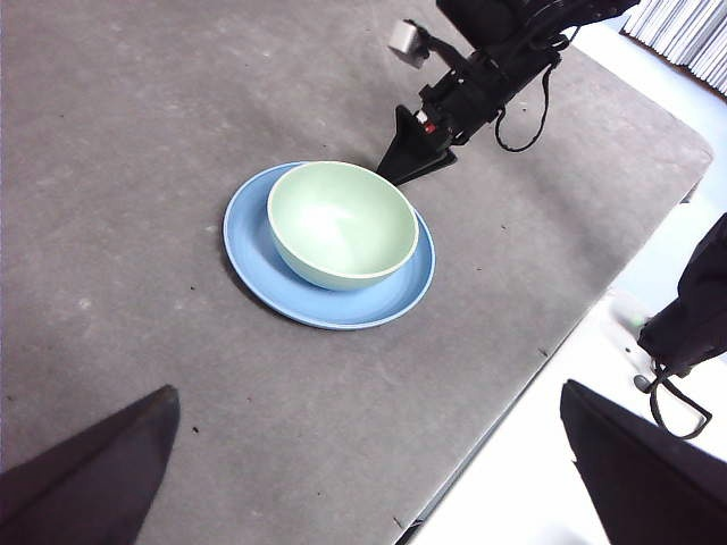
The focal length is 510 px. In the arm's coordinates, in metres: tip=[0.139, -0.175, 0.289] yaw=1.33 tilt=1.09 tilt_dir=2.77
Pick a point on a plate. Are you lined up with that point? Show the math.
Plate: pixel (255, 254)
Spot straight below the gripper: below the picture
Error right in the picture ~ -0.051 m
Error up in the picture ~ 0.258 m
Picture right, in the arm's axes = (cos(yaw), sin(yaw)) = (cos(1.33), sin(1.33)) = (0.238, 0.971)
Picture up, in the arm's axes = (-sin(yaw), cos(yaw)) = (-0.971, 0.238)
Move = error right * picture right + error up * picture up = -0.051 * (0.238, 0.971) + 0.258 * (-0.971, 0.238) = (-0.263, 0.012) m
New position = tip + move = (0.139, -0.175) + (-0.263, 0.012) = (-0.124, -0.163) m
Length of the move = sqrt((-0.263)**2 + 0.012**2) = 0.263 m
Lined up (within 0.02 m)? 0.263 >= 0.02, so no
